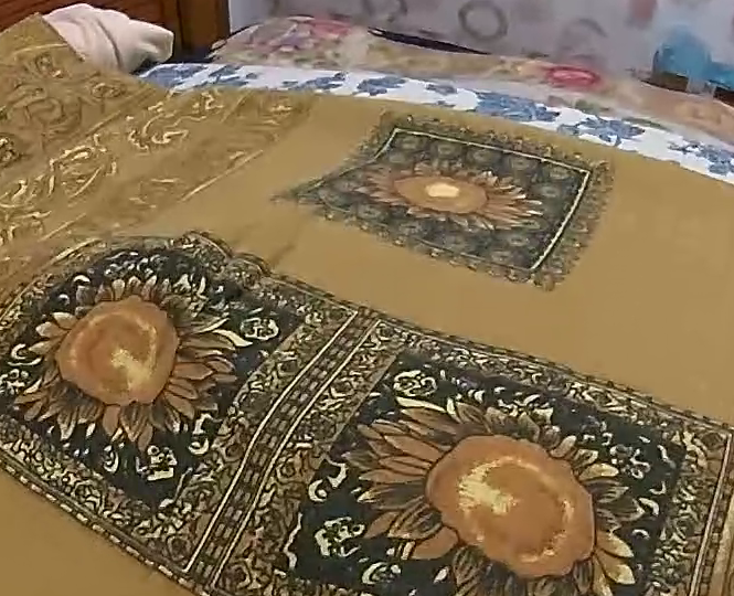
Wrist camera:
In this photo, does point (466, 468) lie less than 0.08 m from the point the shot was taken from?
Options: No | Yes
No
What's the camera depth reading for point (357, 42)?
Options: 0.14 m | 0.64 m | 1.38 m | 0.30 m
1.38 m
Compute the depth of point (639, 263) in camera coordinates.
Options: 0.21 m | 0.11 m
0.21 m
how far apart point (527, 378) and point (466, 468)
Options: 0.02 m | 0.05 m | 0.03 m | 0.01 m
0.03 m
Under 0.08 m from the camera, point (411, 499)?
Options: No | Yes
No
